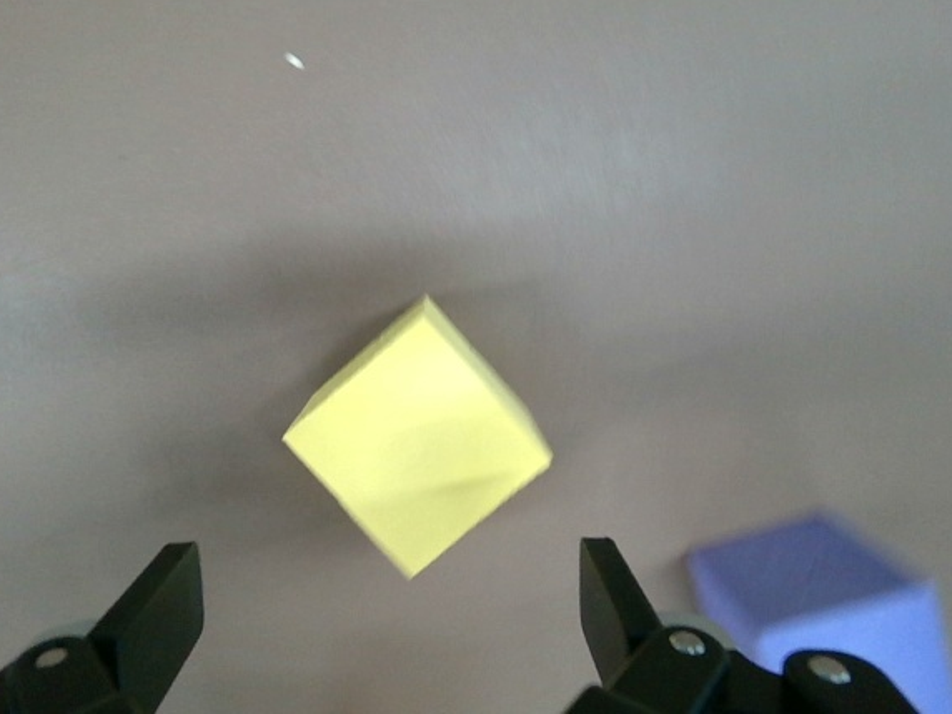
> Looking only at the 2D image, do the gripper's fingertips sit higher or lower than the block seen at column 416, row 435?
lower
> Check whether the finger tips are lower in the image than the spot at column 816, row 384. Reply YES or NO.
YES
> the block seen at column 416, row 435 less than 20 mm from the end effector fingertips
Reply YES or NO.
NO
